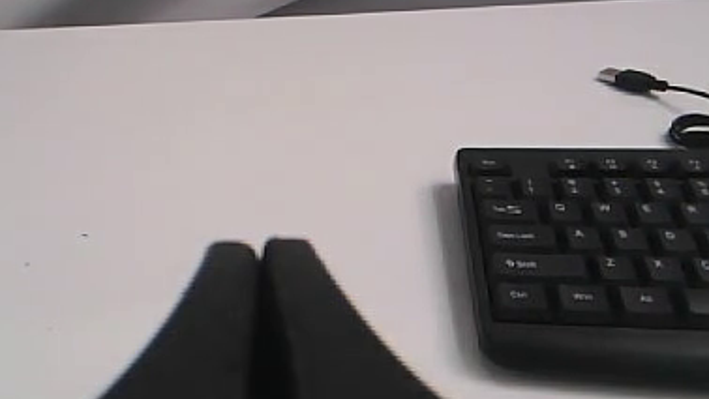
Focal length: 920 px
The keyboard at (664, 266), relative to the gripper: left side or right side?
right
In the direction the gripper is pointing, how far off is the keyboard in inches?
about 8.7 inches
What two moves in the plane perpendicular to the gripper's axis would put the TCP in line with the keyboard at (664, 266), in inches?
right: 6.4 inches, then down: 4.7 inches
